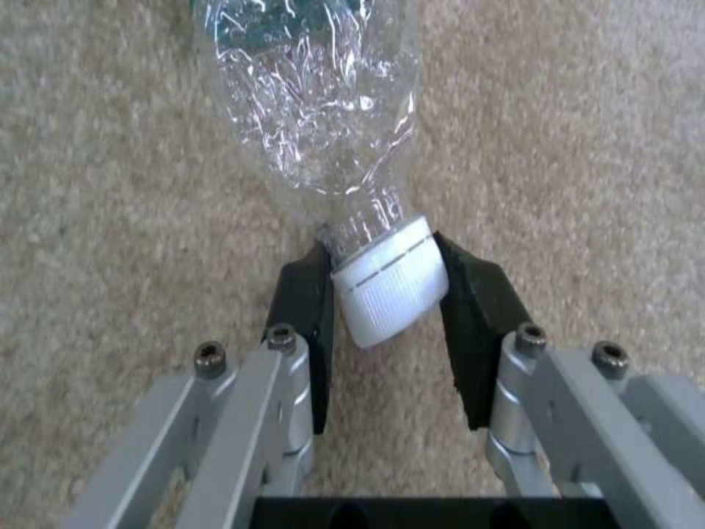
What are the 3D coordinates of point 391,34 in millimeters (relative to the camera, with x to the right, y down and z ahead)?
(12, -57, 116)

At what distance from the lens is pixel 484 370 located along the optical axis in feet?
0.307

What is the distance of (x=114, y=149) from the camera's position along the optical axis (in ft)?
0.530

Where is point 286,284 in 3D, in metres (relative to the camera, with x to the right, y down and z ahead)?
(-0.020, 0.004, 0.106)

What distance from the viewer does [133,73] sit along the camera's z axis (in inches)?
6.33

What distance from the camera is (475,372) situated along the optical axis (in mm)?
97

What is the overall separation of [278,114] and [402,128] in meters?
0.042

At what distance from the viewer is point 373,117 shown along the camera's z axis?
4.61 inches

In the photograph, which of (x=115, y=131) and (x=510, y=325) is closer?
(x=510, y=325)

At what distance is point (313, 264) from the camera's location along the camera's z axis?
0.113m

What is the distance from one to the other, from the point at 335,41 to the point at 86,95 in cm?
12.6

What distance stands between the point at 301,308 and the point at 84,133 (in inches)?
5.31

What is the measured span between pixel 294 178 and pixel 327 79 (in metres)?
0.026

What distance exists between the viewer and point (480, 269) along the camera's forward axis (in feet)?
0.357

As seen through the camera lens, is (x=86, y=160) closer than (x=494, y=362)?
No

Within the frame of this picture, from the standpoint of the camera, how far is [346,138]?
11.7 centimetres

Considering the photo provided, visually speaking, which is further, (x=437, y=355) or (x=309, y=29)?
(x=437, y=355)

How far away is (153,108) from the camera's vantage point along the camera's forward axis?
0.547 feet

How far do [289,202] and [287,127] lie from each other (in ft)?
0.061

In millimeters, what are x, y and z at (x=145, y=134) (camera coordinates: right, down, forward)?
(-98, -46, 166)
